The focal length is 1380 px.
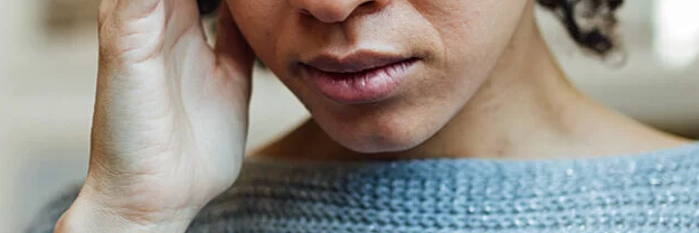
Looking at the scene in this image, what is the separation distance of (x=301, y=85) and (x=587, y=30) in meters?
0.35

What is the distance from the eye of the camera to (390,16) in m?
0.76

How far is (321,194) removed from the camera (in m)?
0.95

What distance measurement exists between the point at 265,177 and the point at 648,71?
1.13m

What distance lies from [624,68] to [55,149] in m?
1.13

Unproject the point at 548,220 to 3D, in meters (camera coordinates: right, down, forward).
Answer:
(0.13, 0.07, 0.89)

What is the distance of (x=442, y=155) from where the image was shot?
93 centimetres

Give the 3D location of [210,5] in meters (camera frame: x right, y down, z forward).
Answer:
(-0.11, -0.09, 1.05)

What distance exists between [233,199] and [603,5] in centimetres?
32

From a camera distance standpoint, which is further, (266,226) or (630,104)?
(630,104)

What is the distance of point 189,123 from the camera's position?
88cm

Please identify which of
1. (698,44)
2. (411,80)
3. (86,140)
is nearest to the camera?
(411,80)

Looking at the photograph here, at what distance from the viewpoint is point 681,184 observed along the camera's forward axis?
2.91 ft

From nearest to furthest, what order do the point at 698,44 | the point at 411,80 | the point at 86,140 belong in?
the point at 411,80 → the point at 698,44 → the point at 86,140

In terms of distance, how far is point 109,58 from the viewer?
814 mm

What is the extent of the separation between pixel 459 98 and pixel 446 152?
13cm

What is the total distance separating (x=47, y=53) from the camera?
2.61 metres

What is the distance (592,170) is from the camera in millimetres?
909

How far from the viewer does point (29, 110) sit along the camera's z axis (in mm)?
2629

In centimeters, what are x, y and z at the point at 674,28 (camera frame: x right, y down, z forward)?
(46, -12, 197)

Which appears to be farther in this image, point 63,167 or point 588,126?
point 63,167

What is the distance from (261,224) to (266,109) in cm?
127

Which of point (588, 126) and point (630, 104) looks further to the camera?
point (630, 104)
